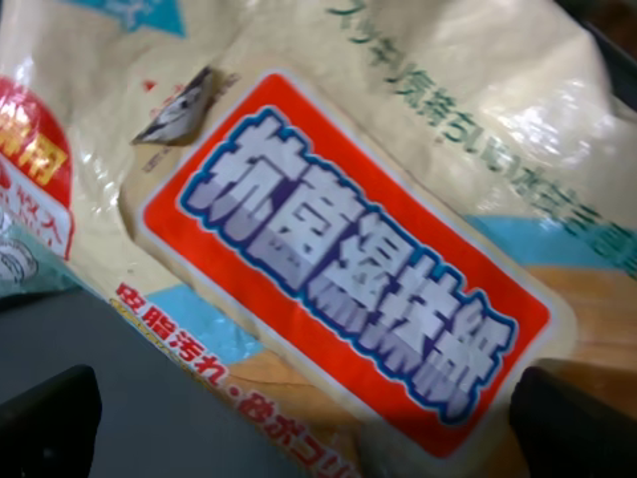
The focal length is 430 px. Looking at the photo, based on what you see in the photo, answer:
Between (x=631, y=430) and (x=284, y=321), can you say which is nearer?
(x=631, y=430)

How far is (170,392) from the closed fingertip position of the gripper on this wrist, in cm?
7.0

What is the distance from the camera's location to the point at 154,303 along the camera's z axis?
8.6 centimetres

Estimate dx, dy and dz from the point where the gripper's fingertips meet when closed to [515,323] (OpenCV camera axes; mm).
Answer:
(49, -15, 4)

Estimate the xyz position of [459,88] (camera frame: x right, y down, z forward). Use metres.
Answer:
(0.031, -0.033, 0.096)

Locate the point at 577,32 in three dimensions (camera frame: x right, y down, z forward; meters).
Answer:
(0.056, -0.045, 0.095)

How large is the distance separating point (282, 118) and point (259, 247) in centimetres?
2.7

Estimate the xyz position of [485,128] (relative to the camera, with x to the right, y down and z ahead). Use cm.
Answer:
(3.7, -2.5, 9.7)

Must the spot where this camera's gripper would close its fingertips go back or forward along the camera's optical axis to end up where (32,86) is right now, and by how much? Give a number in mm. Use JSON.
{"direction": "back", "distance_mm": 19}

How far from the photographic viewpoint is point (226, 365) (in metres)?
0.089

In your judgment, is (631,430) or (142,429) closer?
(631,430)

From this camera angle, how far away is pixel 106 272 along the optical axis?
86 millimetres

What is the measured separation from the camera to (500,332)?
98mm

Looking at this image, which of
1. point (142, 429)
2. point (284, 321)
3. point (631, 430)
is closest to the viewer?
point (631, 430)

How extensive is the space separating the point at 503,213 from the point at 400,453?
0.058 metres

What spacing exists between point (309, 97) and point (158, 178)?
0.035 meters

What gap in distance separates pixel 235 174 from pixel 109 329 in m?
0.090

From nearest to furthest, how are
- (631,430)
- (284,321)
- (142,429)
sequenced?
(631,430) < (284,321) < (142,429)

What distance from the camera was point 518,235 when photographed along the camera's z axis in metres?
0.099

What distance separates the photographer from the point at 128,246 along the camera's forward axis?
0.270ft

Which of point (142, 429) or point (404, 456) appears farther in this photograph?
point (142, 429)

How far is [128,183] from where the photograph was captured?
8.1 cm

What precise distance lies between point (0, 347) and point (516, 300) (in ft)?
0.552

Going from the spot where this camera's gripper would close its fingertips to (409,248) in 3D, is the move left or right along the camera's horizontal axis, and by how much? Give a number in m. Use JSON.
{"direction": "right", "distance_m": 0.025}

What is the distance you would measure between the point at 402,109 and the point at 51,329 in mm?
136

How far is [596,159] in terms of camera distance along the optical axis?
0.313 feet

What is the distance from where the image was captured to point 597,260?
96mm
